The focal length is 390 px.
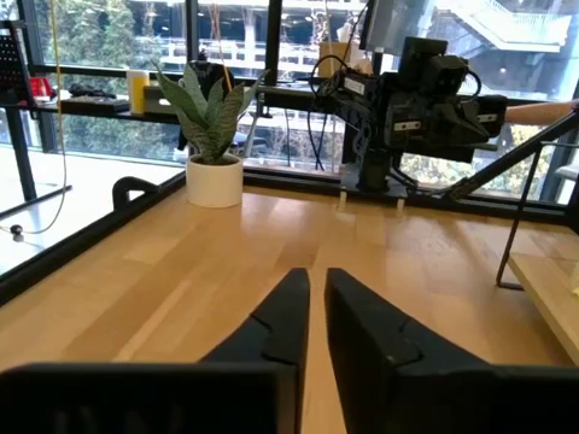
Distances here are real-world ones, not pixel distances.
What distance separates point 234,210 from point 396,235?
269 mm

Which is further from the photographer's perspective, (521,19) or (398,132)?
(521,19)

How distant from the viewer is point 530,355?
376 mm

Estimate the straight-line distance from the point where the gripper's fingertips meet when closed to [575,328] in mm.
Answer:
347

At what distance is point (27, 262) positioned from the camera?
43.0 centimetres

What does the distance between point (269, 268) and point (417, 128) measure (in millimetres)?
288

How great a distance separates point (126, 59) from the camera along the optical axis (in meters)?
3.124

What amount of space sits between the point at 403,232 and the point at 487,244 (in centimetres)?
12.9

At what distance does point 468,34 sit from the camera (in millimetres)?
2970

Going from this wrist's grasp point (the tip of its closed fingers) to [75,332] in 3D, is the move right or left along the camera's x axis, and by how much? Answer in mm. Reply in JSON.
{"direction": "left", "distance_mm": 208}

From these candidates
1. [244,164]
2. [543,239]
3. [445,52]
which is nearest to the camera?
[445,52]

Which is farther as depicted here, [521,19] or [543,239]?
[521,19]

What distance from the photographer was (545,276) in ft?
1.407

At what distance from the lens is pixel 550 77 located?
116.77 inches

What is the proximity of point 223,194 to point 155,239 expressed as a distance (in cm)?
16.5

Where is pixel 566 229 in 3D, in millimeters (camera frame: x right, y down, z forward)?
(494, 23, 702)

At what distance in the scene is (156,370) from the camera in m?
0.036

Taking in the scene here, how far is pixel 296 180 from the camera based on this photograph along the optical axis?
806 mm

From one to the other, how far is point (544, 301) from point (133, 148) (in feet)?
11.680

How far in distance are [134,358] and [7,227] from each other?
7.442 feet

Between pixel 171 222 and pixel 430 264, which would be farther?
pixel 171 222

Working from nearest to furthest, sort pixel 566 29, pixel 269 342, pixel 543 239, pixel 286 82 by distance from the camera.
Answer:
pixel 269 342 → pixel 543 239 → pixel 286 82 → pixel 566 29

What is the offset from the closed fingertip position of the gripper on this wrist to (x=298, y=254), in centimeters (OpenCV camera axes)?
(0.4, 3.2, 42.5)

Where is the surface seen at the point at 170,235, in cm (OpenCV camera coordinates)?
(-17.1, 2.7, 55.8)

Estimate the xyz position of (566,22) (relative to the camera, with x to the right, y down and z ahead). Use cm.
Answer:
(197.9, -139.4, 282.7)

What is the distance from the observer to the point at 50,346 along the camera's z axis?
0.336m

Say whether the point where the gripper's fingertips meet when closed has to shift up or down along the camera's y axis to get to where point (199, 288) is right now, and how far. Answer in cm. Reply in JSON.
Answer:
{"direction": "down", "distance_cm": 6.1}
